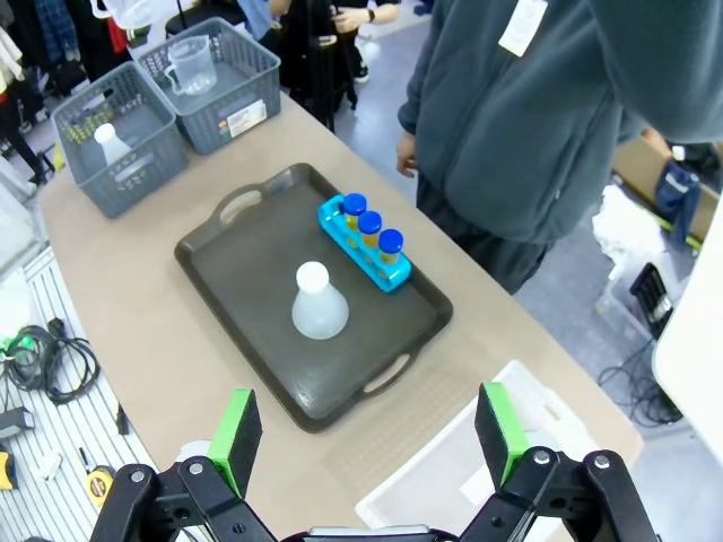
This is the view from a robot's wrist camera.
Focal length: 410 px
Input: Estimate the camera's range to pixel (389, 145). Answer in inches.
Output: Approximately 77in.
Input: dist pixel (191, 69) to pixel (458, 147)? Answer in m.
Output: Approximately 0.59m.
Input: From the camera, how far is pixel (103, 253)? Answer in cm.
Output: Approximately 66cm.
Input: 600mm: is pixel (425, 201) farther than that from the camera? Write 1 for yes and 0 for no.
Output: 1
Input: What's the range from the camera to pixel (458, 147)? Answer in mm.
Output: Approximately 658mm.
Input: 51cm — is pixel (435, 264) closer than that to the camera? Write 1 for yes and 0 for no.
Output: 0
